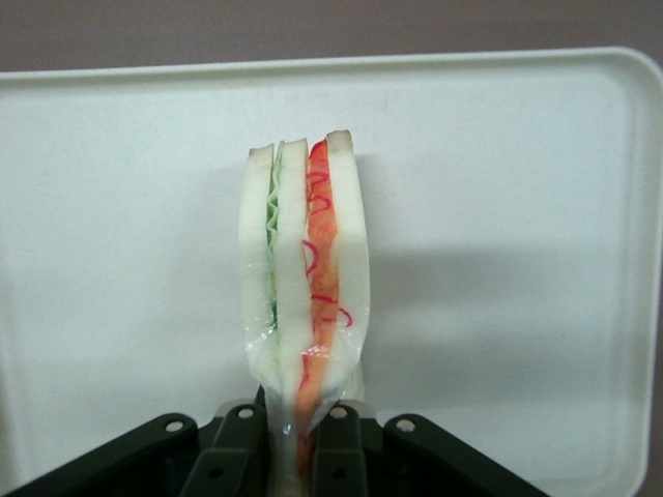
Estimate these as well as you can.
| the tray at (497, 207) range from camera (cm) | 22 |
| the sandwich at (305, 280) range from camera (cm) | 12 |
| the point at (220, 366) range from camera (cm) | 23 |
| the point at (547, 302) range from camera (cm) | 23 |
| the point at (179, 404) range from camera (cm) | 23 |
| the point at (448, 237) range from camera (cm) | 22 |
